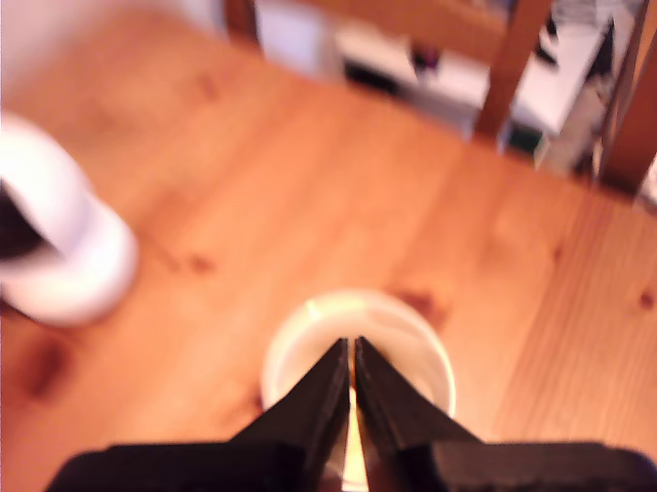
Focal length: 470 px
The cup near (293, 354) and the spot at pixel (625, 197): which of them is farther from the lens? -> spot at pixel (625, 197)
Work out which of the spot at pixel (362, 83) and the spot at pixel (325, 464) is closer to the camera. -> spot at pixel (325, 464)
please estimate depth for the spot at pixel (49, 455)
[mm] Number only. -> 259
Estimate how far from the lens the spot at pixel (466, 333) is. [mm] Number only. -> 291
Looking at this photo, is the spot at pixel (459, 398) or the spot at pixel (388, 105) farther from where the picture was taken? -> spot at pixel (388, 105)
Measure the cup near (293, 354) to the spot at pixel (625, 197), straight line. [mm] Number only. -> 295
